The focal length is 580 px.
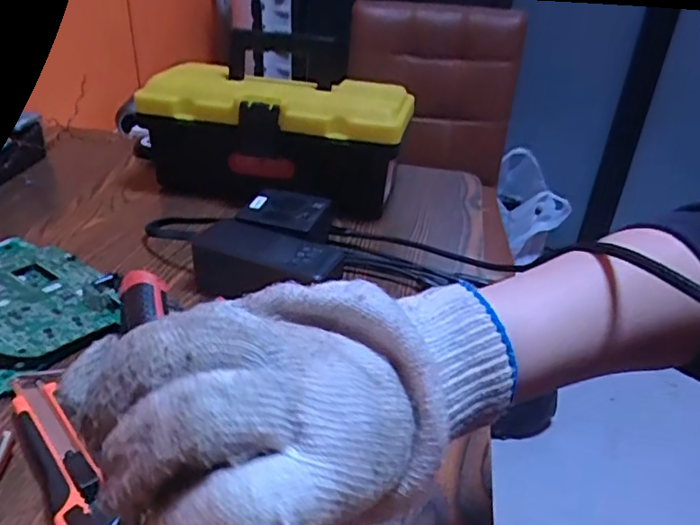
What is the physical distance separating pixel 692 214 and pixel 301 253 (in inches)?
12.10

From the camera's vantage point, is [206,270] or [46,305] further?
[206,270]

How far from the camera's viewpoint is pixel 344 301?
0.20 metres

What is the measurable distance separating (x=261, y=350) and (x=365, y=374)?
36mm

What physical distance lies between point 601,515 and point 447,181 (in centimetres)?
75.1

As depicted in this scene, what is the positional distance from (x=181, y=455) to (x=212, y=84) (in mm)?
567

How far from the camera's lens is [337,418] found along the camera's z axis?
0.17 metres

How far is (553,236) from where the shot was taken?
1624 mm

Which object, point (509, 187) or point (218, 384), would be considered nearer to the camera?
point (218, 384)

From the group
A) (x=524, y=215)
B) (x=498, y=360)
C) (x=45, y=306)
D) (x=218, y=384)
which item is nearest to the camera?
(x=218, y=384)

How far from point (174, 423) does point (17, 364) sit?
345mm

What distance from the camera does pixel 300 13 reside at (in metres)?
1.78

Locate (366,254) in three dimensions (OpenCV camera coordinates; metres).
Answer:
(0.016, -0.008, 0.576)

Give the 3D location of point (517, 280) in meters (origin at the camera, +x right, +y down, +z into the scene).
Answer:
(0.076, 0.008, 0.265)

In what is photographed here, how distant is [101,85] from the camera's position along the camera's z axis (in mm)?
1289

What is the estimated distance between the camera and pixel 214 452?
14.9cm

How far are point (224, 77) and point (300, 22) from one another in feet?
4.25

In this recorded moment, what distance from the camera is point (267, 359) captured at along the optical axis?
176 mm

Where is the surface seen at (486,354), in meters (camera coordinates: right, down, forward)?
(0.053, 0.036, 0.227)

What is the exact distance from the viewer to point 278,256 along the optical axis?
50.6 cm

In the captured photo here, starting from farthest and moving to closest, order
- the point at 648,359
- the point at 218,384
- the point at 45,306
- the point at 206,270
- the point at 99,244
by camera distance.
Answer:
the point at 99,244
the point at 206,270
the point at 45,306
the point at 648,359
the point at 218,384

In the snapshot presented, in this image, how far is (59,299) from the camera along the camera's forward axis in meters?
0.49

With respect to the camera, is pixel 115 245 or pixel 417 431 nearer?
pixel 417 431
